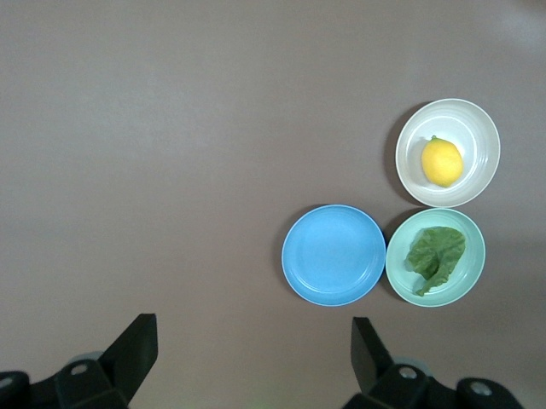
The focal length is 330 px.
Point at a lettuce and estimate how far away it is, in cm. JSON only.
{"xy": [436, 256], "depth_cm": 64.4}
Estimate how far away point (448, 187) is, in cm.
62.3
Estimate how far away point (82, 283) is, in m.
0.627
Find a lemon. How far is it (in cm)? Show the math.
Position in the image: (441, 163)
Opposite edges: (421, 154), (463, 171)
Apparent span = √((463 - 421)² + (171 - 154)²) = 45 px
Actual span ≈ 7.6 cm
Distance = focal length · actual span / apparent span = 330 · 7.6 / 45 = 55.7 cm
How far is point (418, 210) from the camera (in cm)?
63.8
